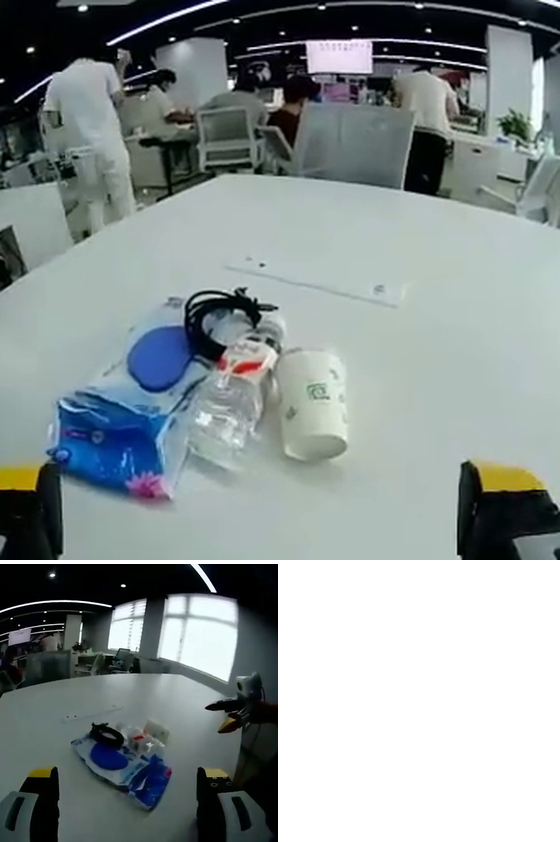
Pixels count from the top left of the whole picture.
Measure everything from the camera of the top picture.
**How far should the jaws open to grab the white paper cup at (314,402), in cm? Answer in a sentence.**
The white paper cup at (314,402) is approximately 5.7 centimeters in width.

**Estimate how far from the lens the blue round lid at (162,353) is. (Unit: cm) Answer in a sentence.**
In camera coordinates, the blue round lid at (162,353) has a depth of 40.3 centimeters.

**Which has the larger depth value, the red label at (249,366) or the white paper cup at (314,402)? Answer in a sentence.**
Of the red label at (249,366) and the white paper cup at (314,402), the more distant from the viewpoint is the red label.

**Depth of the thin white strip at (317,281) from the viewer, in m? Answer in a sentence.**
The distance between the lens and the thin white strip at (317,281) is 0.531 meters.

